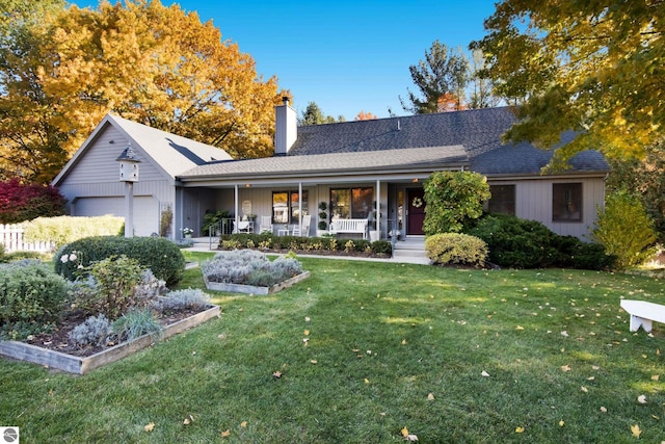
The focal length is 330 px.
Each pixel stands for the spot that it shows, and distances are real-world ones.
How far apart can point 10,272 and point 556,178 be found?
13.8 metres

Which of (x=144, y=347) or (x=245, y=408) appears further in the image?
(x=144, y=347)

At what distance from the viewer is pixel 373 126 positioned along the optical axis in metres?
17.6

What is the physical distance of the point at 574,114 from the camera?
20.5 ft

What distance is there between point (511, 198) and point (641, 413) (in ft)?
35.6

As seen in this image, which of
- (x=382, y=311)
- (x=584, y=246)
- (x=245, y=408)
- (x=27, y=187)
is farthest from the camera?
(x=27, y=187)

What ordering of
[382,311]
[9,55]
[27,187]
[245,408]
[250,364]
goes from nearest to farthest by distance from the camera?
[245,408], [250,364], [382,311], [27,187], [9,55]

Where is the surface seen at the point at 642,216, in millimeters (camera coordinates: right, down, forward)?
(8506, -142, 9148)

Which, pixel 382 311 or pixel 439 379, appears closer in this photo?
pixel 439 379

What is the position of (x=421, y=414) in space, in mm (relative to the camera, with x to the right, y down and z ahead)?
(631, 1365, 2369)

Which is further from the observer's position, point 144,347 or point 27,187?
point 27,187

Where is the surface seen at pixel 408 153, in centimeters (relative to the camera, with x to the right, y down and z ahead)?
(295, -265, 1288)

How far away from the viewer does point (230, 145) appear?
24.2 meters

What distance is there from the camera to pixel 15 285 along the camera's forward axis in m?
3.53

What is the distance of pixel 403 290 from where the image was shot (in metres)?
5.95

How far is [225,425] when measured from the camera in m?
2.25

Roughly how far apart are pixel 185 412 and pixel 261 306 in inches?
100

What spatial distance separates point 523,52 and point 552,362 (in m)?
6.97

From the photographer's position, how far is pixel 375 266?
8.45m

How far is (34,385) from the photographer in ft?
8.95

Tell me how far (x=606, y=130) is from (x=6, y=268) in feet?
33.9

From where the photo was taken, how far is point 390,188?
13.3 meters

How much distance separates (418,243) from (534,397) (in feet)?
29.9
